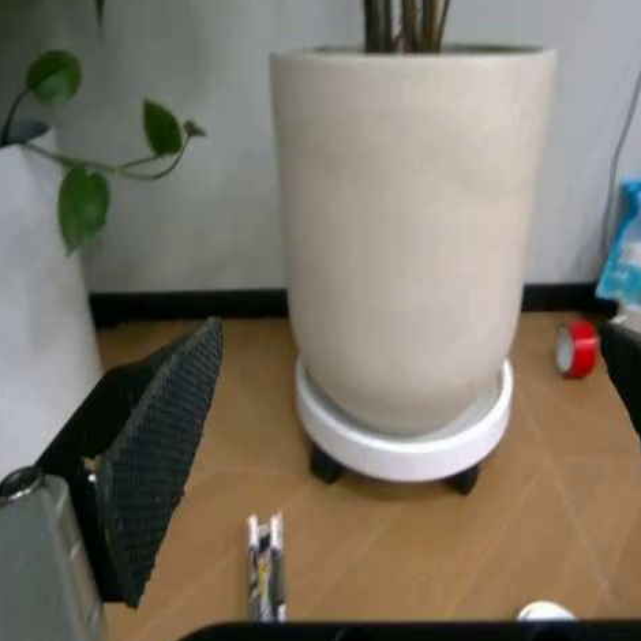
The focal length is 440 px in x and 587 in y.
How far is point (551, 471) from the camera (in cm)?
78.8
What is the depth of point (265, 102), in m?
1.008
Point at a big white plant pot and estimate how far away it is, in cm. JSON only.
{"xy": [408, 227], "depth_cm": 54.3}
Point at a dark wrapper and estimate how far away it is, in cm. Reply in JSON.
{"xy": [263, 569], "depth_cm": 61.5}
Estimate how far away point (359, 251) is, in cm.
57.0
